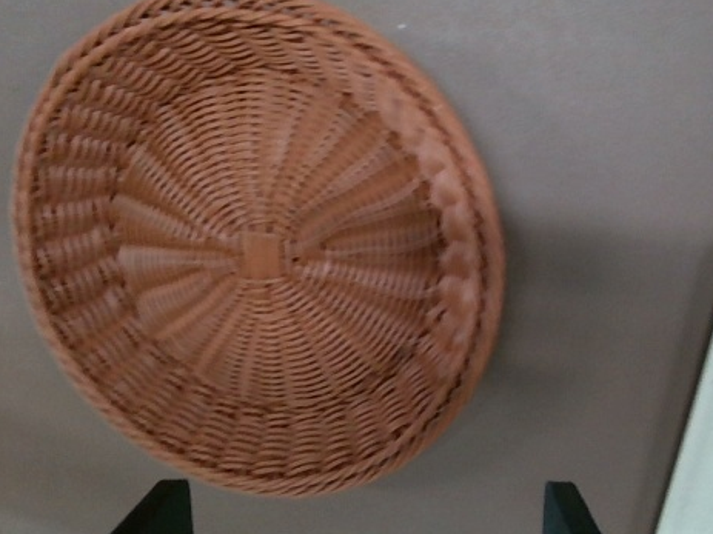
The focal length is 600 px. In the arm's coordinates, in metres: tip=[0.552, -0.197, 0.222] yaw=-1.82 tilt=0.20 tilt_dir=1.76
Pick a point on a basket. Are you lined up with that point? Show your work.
Basket: pixel (261, 236)
Spot straight below the gripper: (452, 308)
Gap right in the image ≈ -0.121 m
Gap up in the image ≈ 0.037 m
Image right, in the arm's axes = (cos(yaw), sin(yaw)) = (cos(-1.82), sin(-1.82)) = (-0.247, -0.969)
Image up, in the arm's axes = (-sin(yaw), cos(yaw)) = (0.969, -0.247)
Move = gap right × image right + gap up × image up = -0.121 × (-0.247, -0.969) + 0.037 × (0.969, -0.247) = (0.066, 0.108) m
New position = tip + move = (0.552, -0.197) + (0.066, 0.108) = (0.618, -0.089) m
Distance to move = √(0.066² + 0.108²) = 0.127 m
Lined up (within 0.02 m)? 0.127 ≥ 0.02, so no
